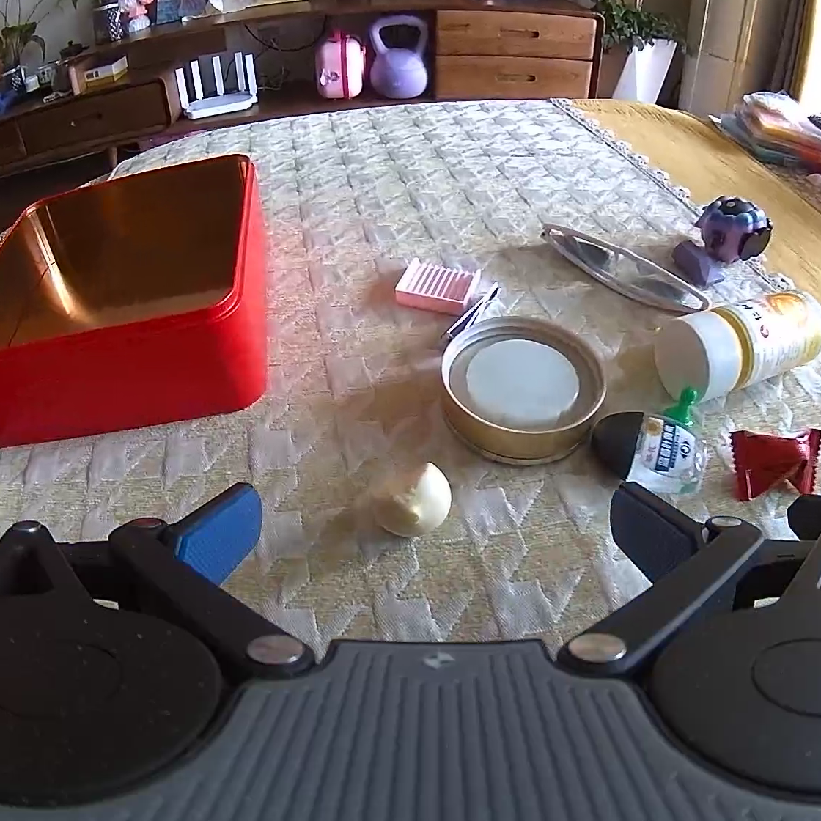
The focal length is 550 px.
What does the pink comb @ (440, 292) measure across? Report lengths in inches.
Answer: 1.7 in
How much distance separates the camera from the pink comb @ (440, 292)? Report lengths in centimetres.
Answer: 31.2 cm
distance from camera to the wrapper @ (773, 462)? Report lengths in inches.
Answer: 8.4 in
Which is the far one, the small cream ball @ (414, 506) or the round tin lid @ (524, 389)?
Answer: The round tin lid
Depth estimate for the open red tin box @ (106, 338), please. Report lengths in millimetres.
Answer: 207 mm
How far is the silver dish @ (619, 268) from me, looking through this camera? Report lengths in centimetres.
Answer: 34.5 cm
